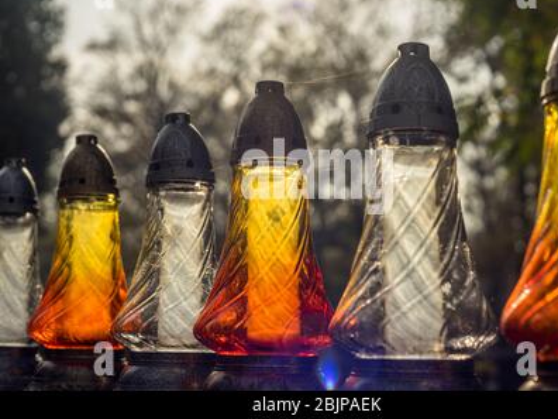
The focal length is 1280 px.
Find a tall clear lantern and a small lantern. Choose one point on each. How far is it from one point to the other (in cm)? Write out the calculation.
Tall clear lantern: pixel (414, 232), depth ≈ 101.1 cm
Small lantern: pixel (265, 256), depth ≈ 109.1 cm
Difference across the image ≈ 12.3 cm
Depth difference = 109.1 - 101.1 = 8.0 cm
Total distance = √(difference across the image² + depth difference²) = √(12.3² + 8.0²) = 14.7 cm
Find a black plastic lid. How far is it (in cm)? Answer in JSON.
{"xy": [413, 96], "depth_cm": 100.4}
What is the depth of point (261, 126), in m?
1.105
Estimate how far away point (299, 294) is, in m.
1.082
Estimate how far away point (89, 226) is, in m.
1.335
